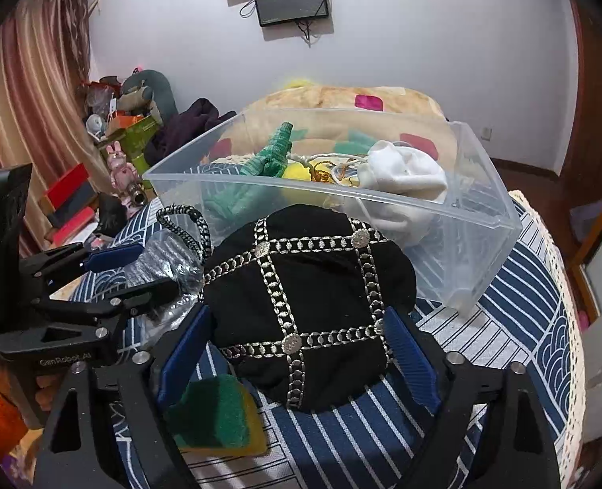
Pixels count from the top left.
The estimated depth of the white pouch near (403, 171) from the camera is 14 cm.
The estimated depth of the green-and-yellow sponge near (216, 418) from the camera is 8 cm.
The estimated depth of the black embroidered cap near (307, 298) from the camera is 11 cm.
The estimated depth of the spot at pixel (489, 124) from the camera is 116 cm.
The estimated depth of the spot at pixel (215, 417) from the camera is 8 cm.
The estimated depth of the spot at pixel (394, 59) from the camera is 106 cm.
